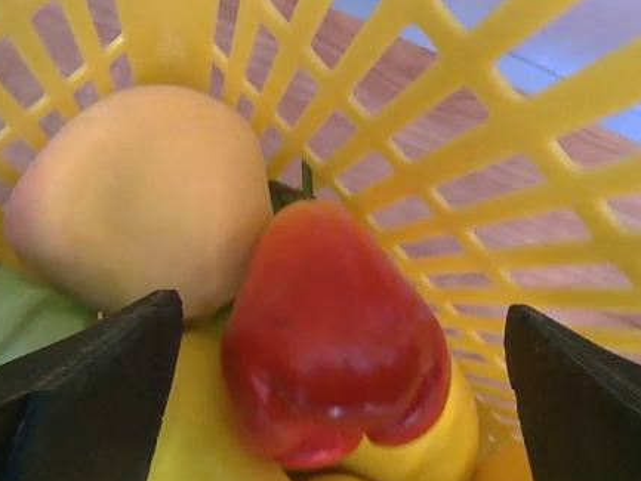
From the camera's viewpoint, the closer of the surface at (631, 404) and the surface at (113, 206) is the surface at (631, 404).
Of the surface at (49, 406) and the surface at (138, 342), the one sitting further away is the surface at (138, 342).
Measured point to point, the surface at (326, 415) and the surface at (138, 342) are 46 millimetres apart.
